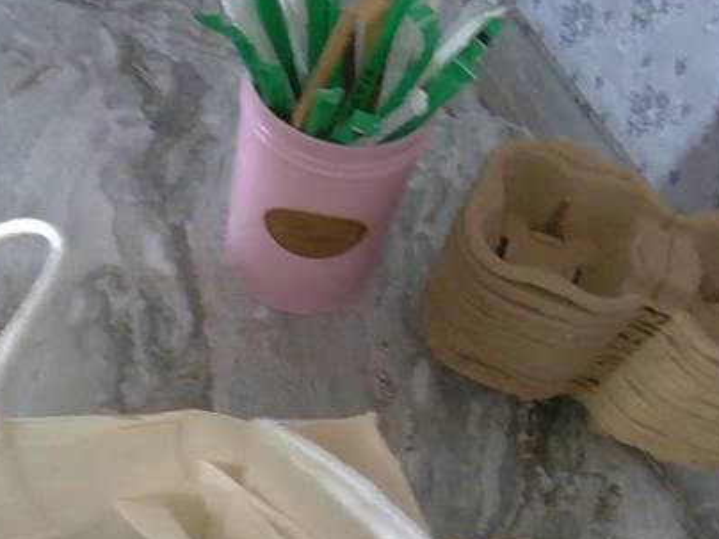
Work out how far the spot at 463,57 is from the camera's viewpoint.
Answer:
34.1 centimetres from the camera.
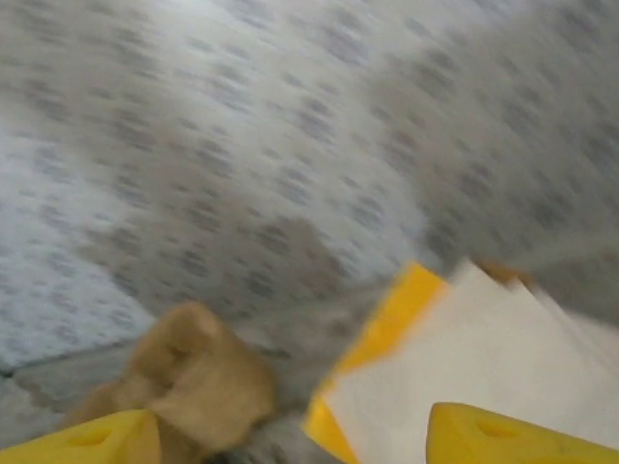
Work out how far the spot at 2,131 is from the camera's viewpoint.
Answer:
56.1 centimetres from the camera.
